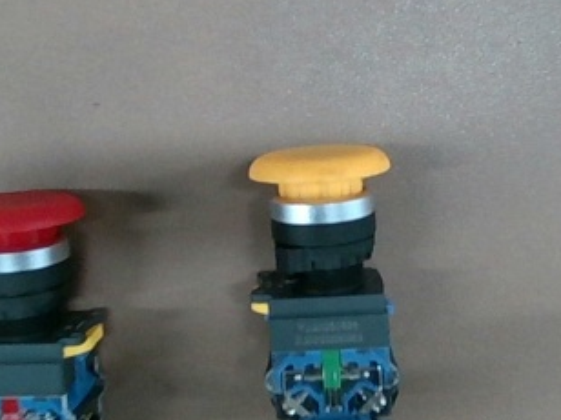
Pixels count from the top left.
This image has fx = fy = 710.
Q1. Quick one: depth of the point at (312, 373), in cm?
A1. Roughly 19.8 centimeters from the viewpoint.

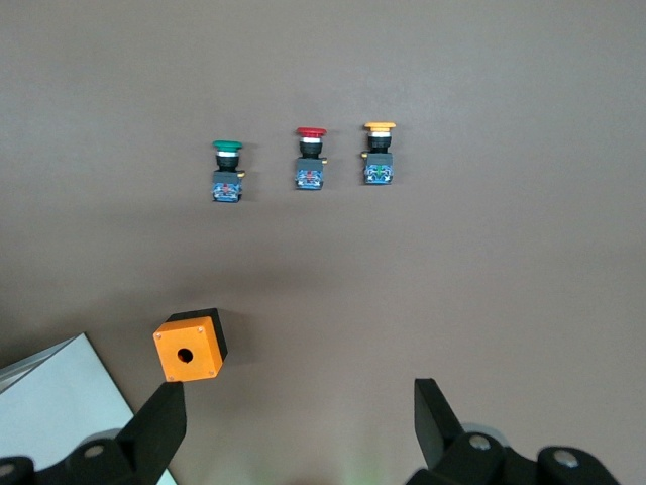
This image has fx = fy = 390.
Q2. Quick one: depth of the point at (379, 444), in cm?
A2. Roughly 63.3 centimeters from the viewpoint.

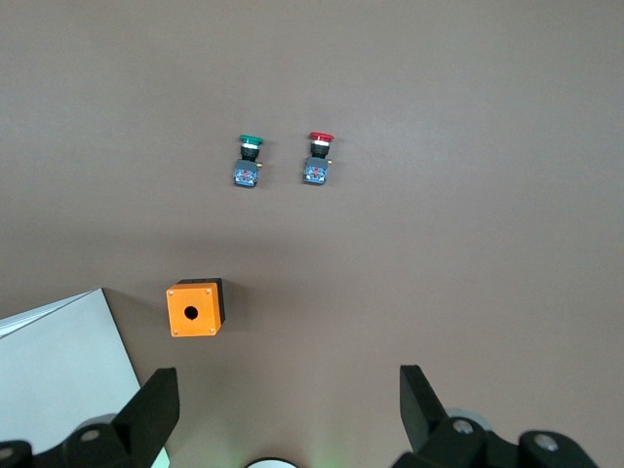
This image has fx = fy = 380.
Q3. Quick one: depth of the point at (236, 83), in cm?
A3. Roughly 59.6 centimeters from the viewpoint.

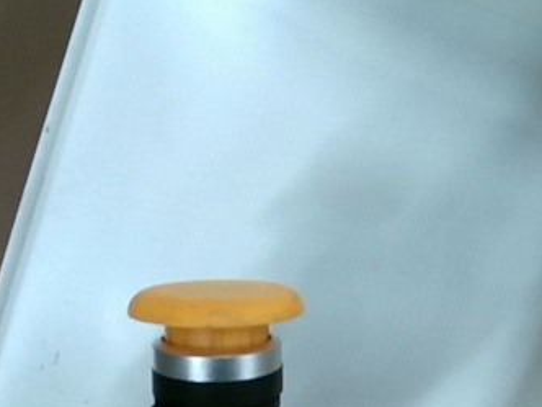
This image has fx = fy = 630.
Q4. Quick one: depth of the point at (309, 206), in cm?
A4. Roughly 19.7 centimeters from the viewpoint.

